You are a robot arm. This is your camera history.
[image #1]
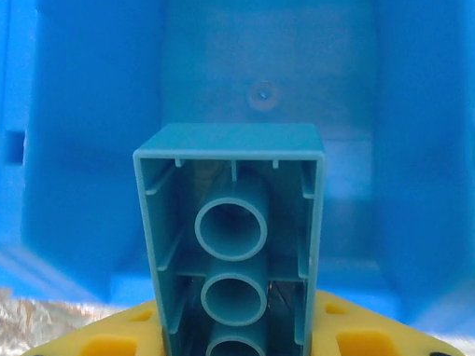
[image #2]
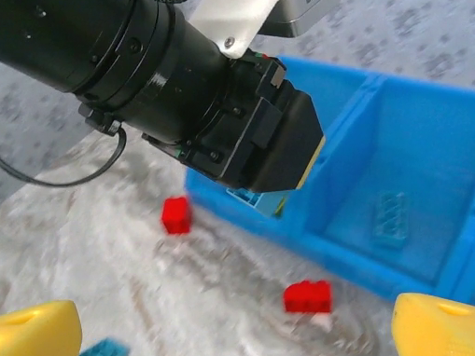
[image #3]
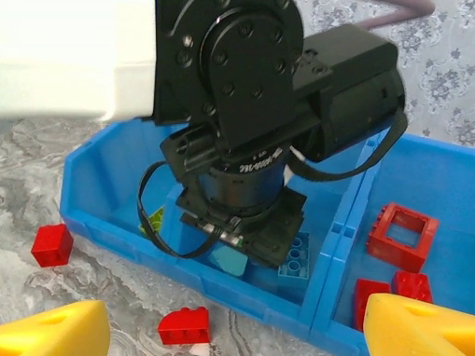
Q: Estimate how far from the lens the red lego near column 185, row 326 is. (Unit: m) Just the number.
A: 0.337
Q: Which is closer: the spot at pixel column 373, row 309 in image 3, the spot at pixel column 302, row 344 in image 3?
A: spot at pixel column 373, row 309 in image 3
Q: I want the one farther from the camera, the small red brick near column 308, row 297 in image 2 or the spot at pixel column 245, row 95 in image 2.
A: small red brick near column 308, row 297 in image 2
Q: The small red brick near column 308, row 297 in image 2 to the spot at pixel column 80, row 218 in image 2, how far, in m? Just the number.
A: 0.350
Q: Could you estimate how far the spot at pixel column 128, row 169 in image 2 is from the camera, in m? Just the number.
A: 0.588
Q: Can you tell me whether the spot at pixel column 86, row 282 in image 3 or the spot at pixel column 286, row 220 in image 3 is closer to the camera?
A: spot at pixel column 286, row 220 in image 3
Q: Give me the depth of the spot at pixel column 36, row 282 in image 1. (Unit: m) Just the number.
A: 0.146
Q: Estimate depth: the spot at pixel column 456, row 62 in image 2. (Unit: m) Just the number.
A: 0.557
